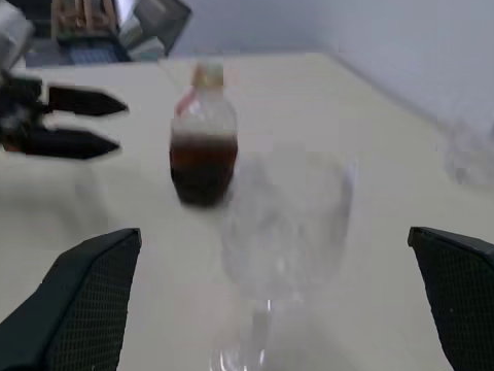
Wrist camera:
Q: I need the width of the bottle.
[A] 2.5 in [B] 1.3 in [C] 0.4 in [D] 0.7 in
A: A
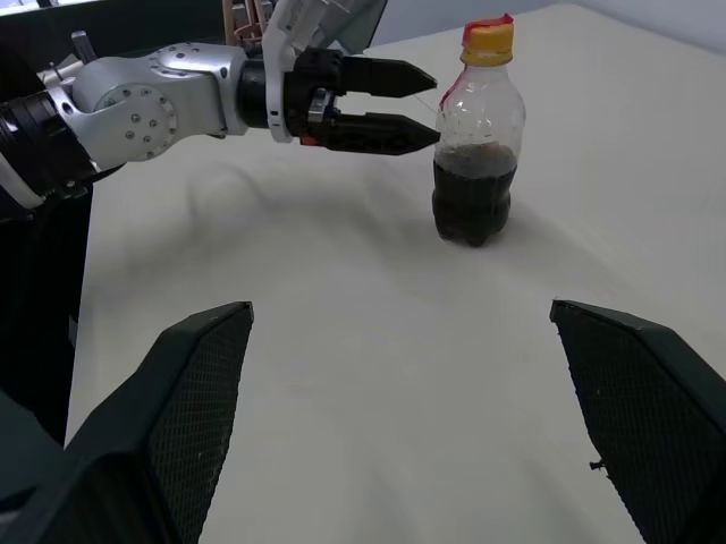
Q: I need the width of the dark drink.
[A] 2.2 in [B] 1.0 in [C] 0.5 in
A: A
